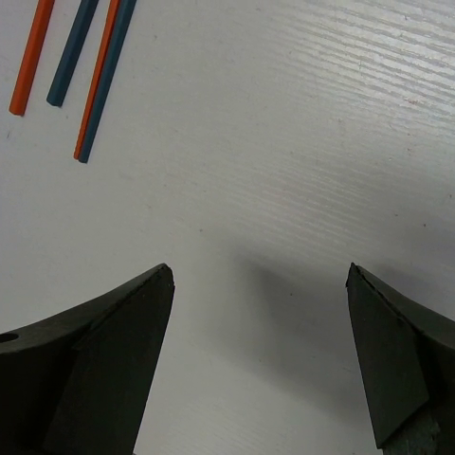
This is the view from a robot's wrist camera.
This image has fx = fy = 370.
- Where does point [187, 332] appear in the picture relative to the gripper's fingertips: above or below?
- below
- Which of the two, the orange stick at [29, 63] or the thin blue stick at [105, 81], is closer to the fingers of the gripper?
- the thin blue stick
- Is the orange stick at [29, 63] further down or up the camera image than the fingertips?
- up
